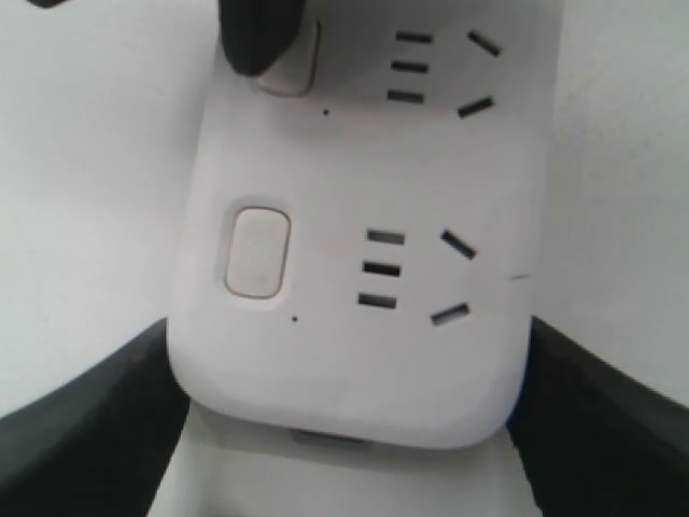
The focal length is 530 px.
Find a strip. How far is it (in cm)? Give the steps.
Pixel: (355, 365)
Edge pixels: (191, 194), (538, 230)
Span in pixels = √((538 - 191)² + (230 - 194)²) = 349 px
Actual span ≈ 6.7 cm
Depth = focal length × actual span / span in pixels = 530 × 6.7 / 349 = 10.2 cm
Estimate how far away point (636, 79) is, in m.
0.135
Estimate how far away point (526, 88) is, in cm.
10.4
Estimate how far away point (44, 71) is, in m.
0.140
